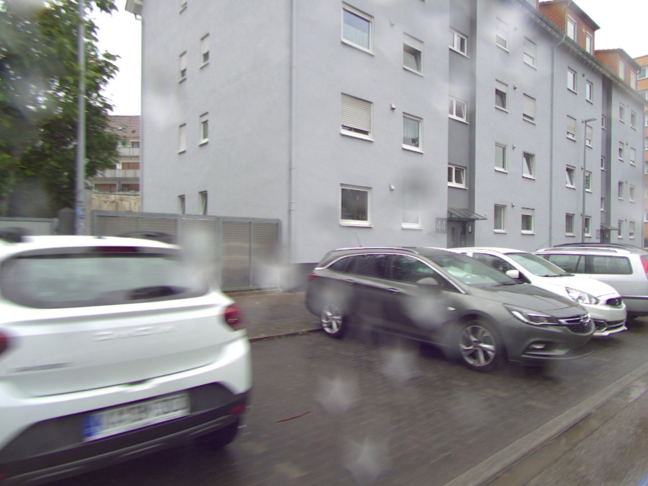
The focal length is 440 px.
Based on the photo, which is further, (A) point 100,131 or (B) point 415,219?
(B) point 415,219

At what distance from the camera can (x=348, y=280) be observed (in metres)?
7.11

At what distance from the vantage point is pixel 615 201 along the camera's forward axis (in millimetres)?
30460

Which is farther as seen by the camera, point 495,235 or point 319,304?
point 495,235

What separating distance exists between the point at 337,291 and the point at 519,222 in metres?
16.8

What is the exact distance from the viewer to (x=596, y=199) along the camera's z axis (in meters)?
28.2

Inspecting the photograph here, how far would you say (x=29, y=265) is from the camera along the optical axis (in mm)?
2439

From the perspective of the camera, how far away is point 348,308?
712cm

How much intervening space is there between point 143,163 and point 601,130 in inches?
1105

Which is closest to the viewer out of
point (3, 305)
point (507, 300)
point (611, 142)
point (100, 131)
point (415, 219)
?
point (3, 305)

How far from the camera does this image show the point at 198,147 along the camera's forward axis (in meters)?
16.3

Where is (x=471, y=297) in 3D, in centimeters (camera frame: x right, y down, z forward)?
(184, 66, 550)

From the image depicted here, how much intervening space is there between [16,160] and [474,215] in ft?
50.2

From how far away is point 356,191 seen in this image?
1452cm

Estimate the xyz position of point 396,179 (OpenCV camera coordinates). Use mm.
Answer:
(2526, -2119, 15277)

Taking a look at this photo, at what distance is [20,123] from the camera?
8.60m

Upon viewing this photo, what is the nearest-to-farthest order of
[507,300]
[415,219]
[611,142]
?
1. [507,300]
2. [415,219]
3. [611,142]

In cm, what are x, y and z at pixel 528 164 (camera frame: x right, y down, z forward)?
(1104, -408, 2370)

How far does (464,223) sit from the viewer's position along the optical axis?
19.2 metres

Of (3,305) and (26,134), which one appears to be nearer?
(3,305)

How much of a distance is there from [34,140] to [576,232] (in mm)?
27091

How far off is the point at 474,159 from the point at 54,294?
18.6m

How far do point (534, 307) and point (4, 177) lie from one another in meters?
9.42
